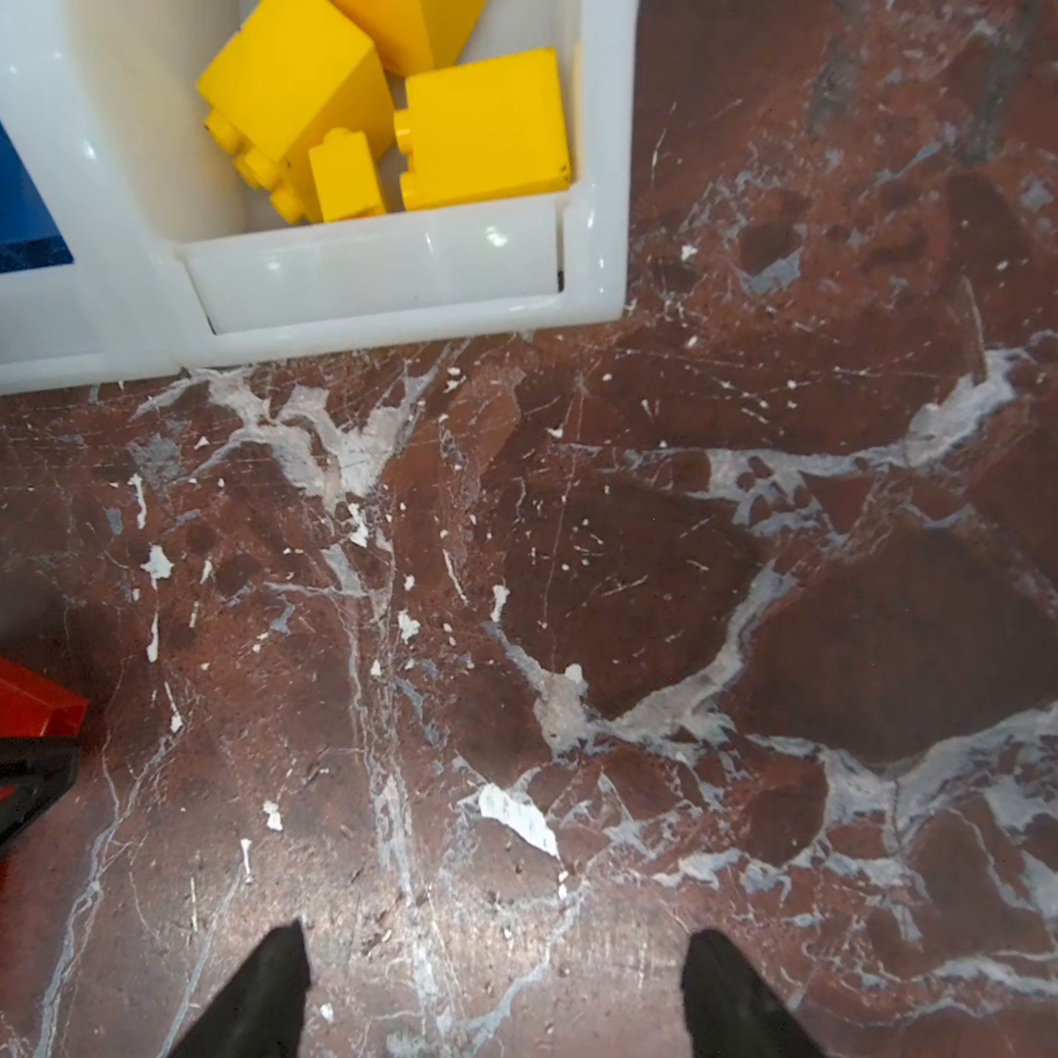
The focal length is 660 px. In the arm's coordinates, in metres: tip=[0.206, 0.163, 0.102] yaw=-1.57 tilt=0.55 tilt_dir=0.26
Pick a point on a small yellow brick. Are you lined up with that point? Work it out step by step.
Small yellow brick: pixel (339, 159)
Spot straight below the gripper: (534, 794)
Error right in the image ≈ -0.046 m
Error up in the image ≈ 0.158 m
Image right, in the arm's axes = (cos(yaw), sin(yaw)) = (cos(-1.57), sin(-1.57)) = (0.001, -1.000)
Image up, in the arm's axes = (-sin(yaw), cos(yaw)) = (1.000, 0.001)
Move = error right × image right + error up × image up = -0.046 × (0.001, -1.000) + 0.158 × (1.000, 0.001) = (0.158, 0.046) m
Target = tip + move = (0.206, 0.163) + (0.158, 0.046) = (0.364, 0.209) m
Length of the move = √(0.158² + 0.046²) = 0.165 m
Lined up (within 0.02 m)? 0.165 ≥ 0.02, so no
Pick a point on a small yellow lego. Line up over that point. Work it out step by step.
Small yellow lego: pixel (481, 131)
Spot straight below the gripper: (534, 794)
Error right in the image ≈ -0.009 m
Error up in the image ≈ 0.162 m
Image right, in the arm's axes = (cos(yaw), sin(yaw)) = (cos(-1.57), sin(-1.57)) = (0.001, -1.000)
Image up, in the arm's axes = (-sin(yaw), cos(yaw)) = (1.000, 0.001)
Move = error right × image right + error up × image up = -0.009 × (0.001, -1.000) + 0.162 × (1.000, 0.001) = (0.162, 0.009) m
Target = tip + move = (0.206, 0.163) + (0.162, 0.009) = (0.368, 0.172) m
Length of the move = √(0.162² + 0.009²) = 0.162 m
Lined up already (within 0.02 m)? 0.162 ≥ 0.02, so no
